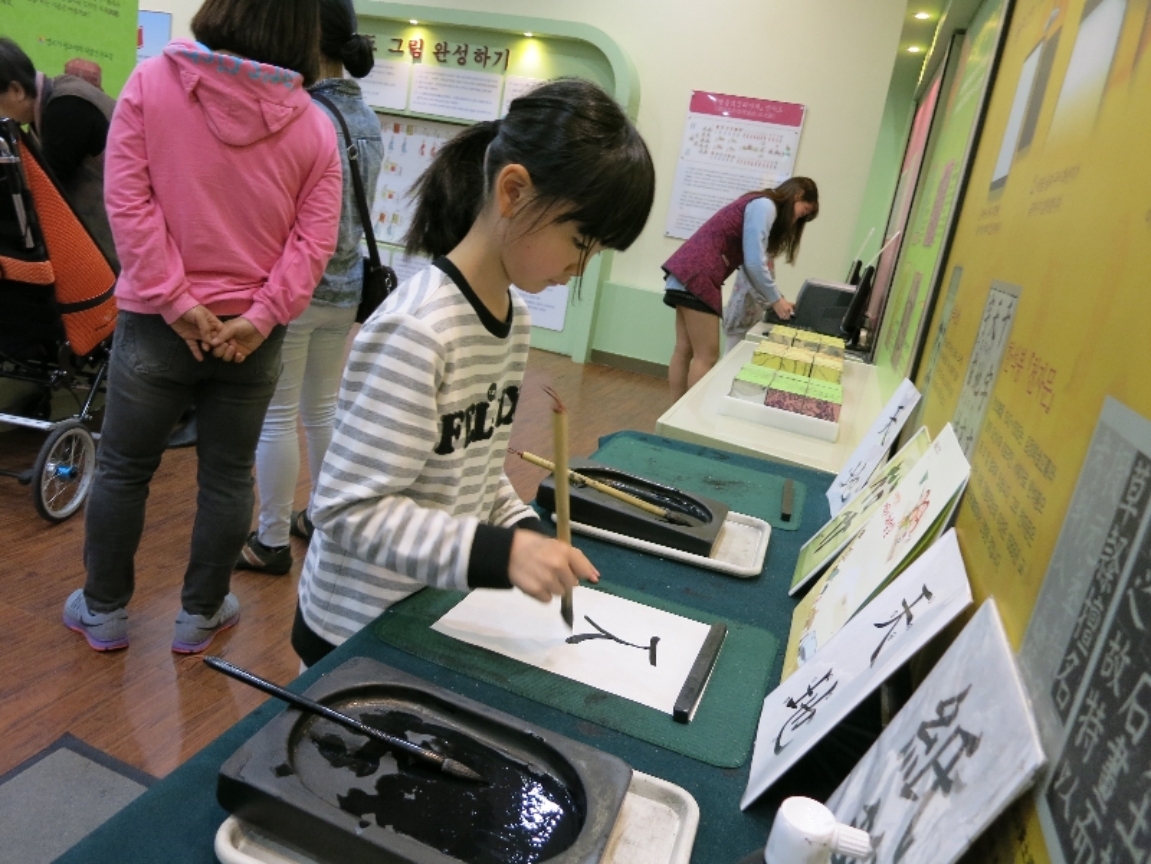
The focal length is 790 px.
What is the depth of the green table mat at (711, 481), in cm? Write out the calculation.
Opposite edges: (597, 449), (802, 508)
Actual size across the line of sight ≈ 37.0 cm
Apparent size = √((802 − 597)² + (508 − 449)²) = 213 px
Distance from the camera = focal length × actual size ÷ apparent size = 790 × 37.0 ÷ 213 = 137.2 cm
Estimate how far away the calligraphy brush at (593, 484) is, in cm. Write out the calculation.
Opposite edges: (508, 450), (692, 525)
Actual size across the line of sight ≈ 27.6 cm
Apparent size = √((692 − 508)² + (525 − 450)²) = 199 px
Distance from the camera = focal length × actual size ÷ apparent size = 790 × 27.6 ÷ 199 = 109.6 cm
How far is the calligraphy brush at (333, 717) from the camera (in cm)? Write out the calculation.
Opposite edges: (204, 658), (485, 782)
Actual size across the line of sight ≈ 21.8 cm
Apparent size = √((485 − 204)² + (782 − 658)²) = 307 px
Distance from the camera = focal length × actual size ÷ apparent size = 790 × 21.8 ÷ 307 = 56.1 cm
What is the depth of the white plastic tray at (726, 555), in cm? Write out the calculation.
Opposite edges: (571, 522), (761, 572)
Actual size across the line of sight ≈ 26.7 cm
Apparent size = √((761 − 571)² + (572 − 522)²) = 196 px
Distance from the camera = focal length × actual size ÷ apparent size = 790 × 26.7 ÷ 196 = 107.6 cm
